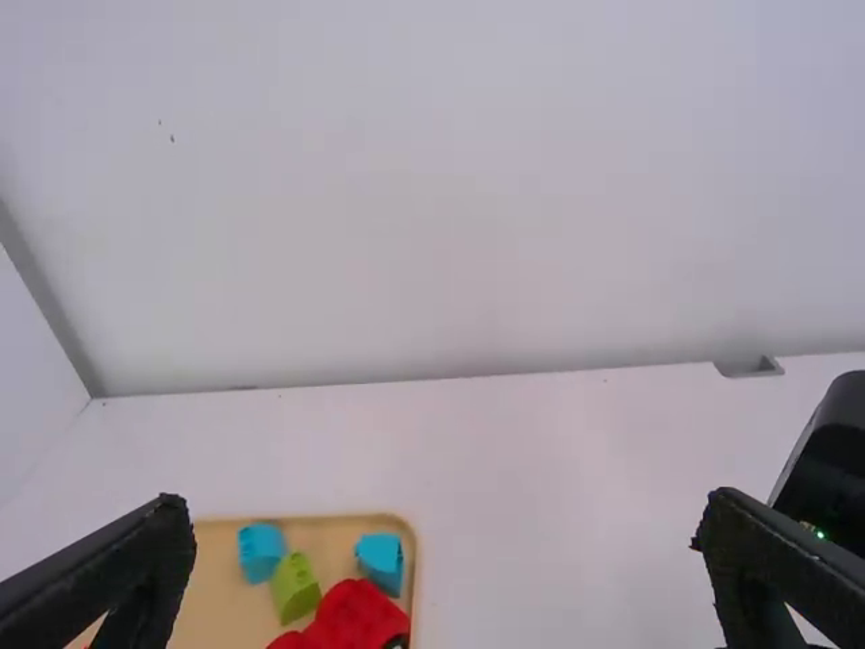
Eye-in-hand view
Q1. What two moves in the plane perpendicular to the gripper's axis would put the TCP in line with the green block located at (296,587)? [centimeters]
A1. 10 left, then 25 down

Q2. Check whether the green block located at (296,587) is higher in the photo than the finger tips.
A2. no

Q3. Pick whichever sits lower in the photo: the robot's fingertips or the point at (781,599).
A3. the point at (781,599)

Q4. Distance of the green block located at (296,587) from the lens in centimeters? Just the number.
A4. 36

